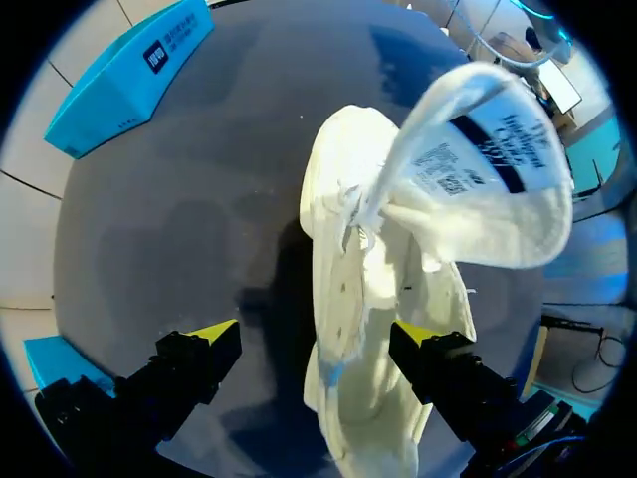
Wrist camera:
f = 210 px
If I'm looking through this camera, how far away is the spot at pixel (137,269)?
17.8 centimeters

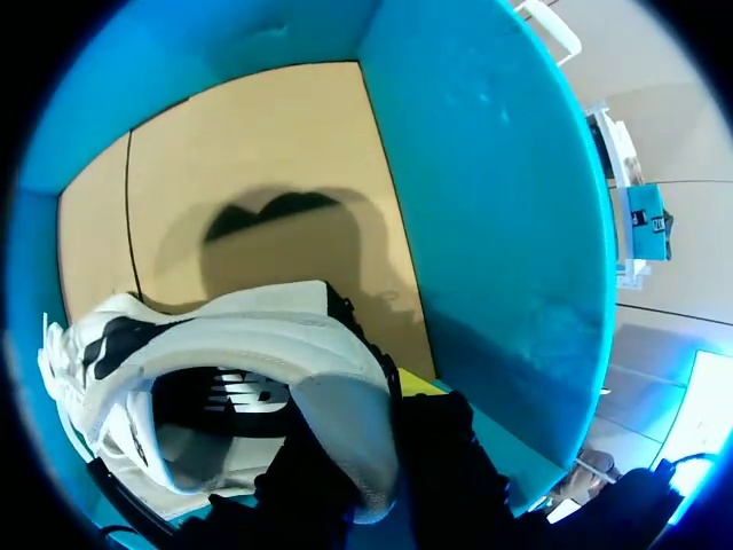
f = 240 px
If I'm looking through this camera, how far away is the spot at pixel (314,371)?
6.9 centimeters

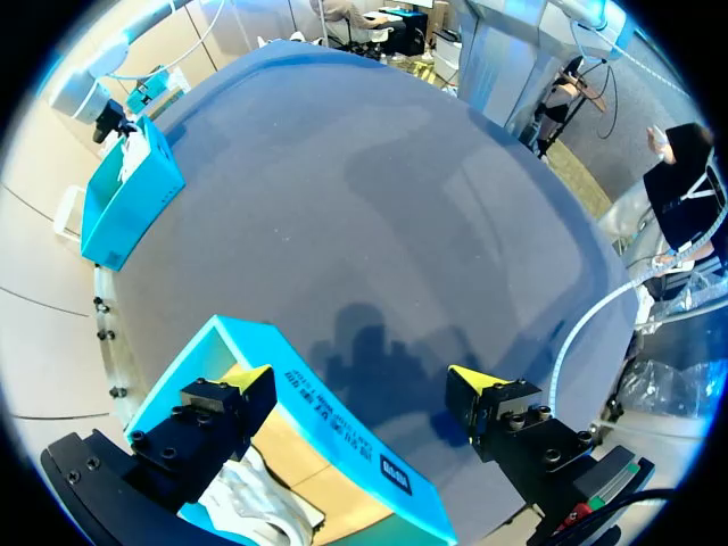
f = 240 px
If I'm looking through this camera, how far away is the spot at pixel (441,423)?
28.9 centimeters

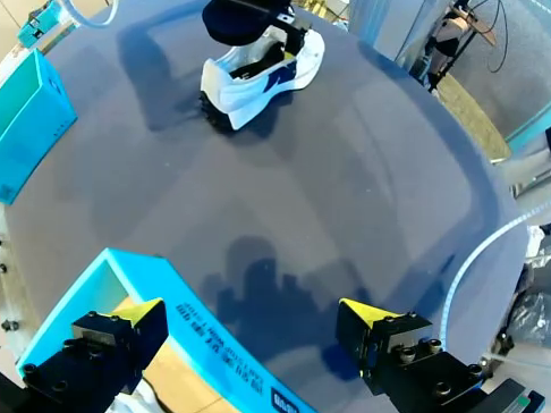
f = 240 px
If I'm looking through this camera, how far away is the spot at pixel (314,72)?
40.7 centimeters

